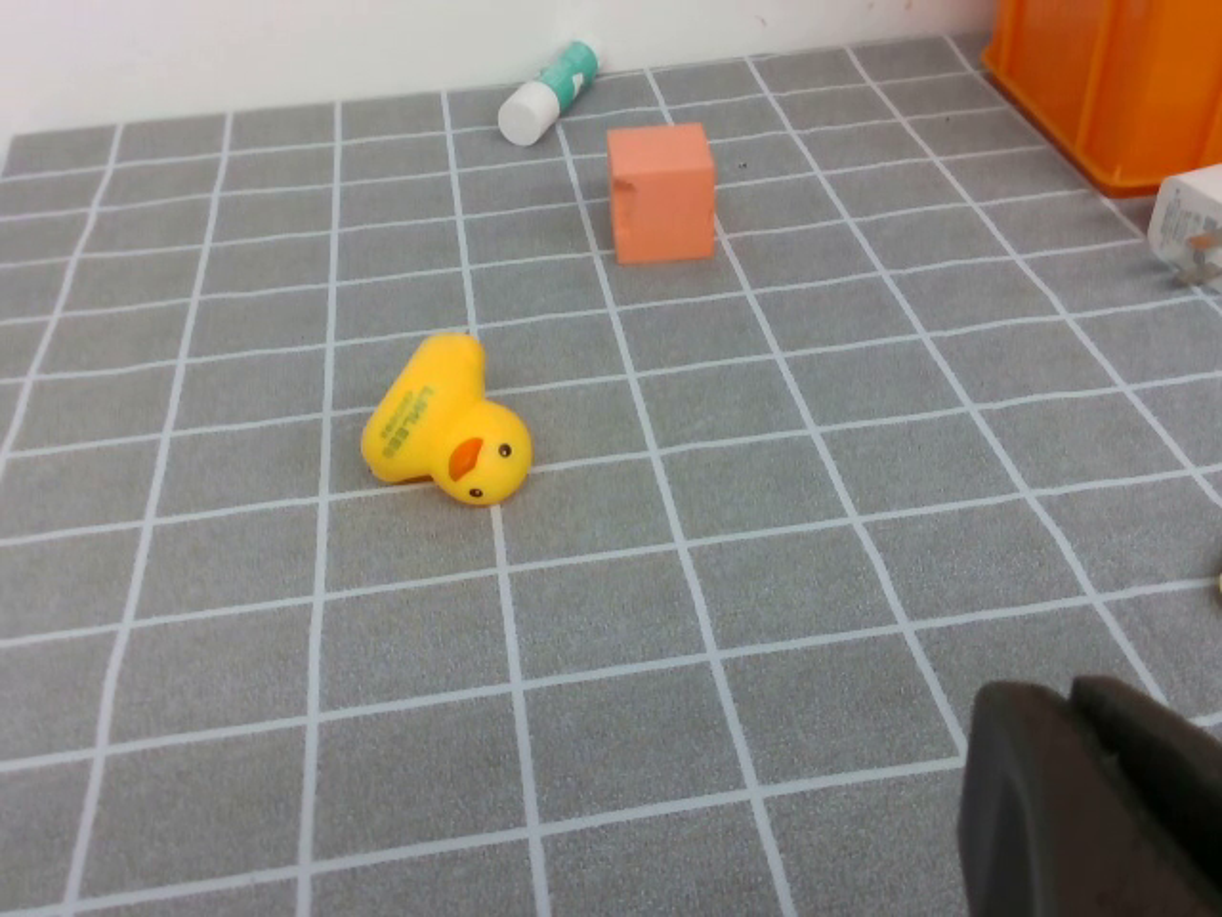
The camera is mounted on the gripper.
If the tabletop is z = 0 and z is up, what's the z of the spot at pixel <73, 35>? 4 cm
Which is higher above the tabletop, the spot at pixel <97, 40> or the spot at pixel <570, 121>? the spot at pixel <97, 40>
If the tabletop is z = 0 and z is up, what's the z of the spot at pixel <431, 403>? 4 cm
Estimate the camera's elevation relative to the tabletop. 22 cm
